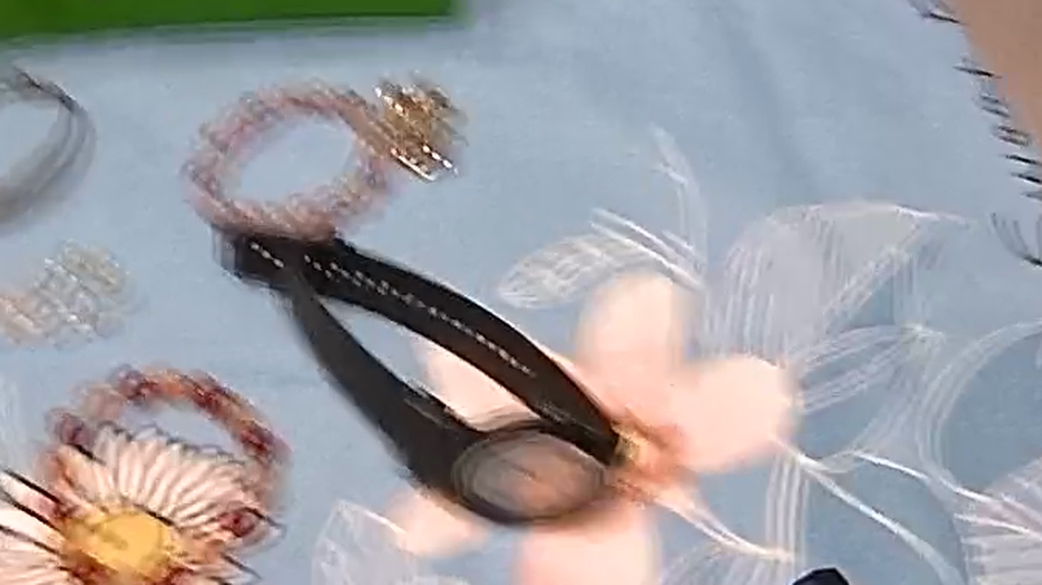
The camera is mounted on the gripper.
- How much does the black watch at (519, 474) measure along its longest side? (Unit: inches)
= 3.6
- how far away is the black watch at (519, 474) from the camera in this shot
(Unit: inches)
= 7.8
